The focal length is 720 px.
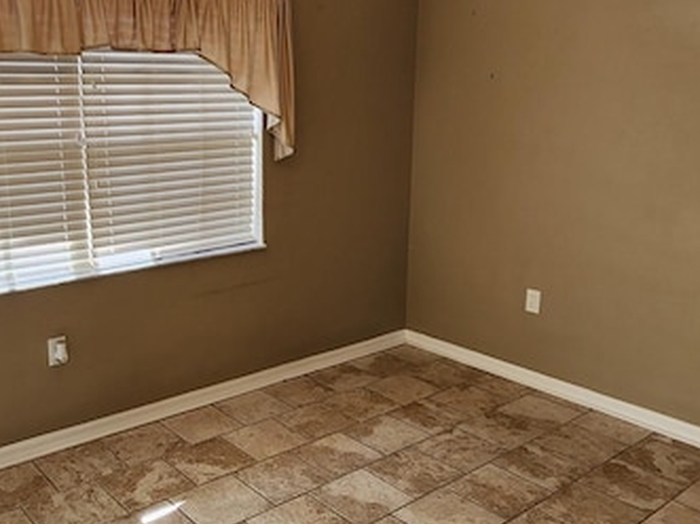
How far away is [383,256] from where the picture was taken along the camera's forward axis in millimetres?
4401

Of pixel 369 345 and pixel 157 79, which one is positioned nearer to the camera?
pixel 157 79

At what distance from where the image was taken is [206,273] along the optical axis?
3.52 meters

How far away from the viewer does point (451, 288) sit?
4360mm

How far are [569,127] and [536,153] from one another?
0.71ft

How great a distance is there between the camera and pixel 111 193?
10.3 ft

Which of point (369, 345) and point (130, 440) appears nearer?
point (130, 440)

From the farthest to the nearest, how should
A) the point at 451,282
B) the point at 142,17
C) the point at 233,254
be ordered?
the point at 451,282 → the point at 233,254 → the point at 142,17

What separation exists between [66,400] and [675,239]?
111 inches

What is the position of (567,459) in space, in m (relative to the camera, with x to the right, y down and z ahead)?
(0.94, 0.86, 3.30)

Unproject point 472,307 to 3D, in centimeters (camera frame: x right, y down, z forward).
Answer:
(69, 26, 428)

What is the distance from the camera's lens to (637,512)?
292 cm

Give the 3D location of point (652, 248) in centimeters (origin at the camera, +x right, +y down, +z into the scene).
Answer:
(138, -7, 351)

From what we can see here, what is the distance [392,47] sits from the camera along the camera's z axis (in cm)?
411

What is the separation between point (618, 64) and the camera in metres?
3.48

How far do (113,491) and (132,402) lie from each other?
1.94ft

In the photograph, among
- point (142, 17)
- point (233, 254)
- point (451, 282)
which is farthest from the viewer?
point (451, 282)

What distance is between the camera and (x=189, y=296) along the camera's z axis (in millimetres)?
3478

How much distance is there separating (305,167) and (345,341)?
1.10 meters

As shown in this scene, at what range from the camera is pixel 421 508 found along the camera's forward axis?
2.86m

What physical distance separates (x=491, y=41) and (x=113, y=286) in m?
2.34

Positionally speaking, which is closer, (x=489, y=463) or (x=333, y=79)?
(x=489, y=463)

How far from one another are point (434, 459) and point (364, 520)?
59 centimetres
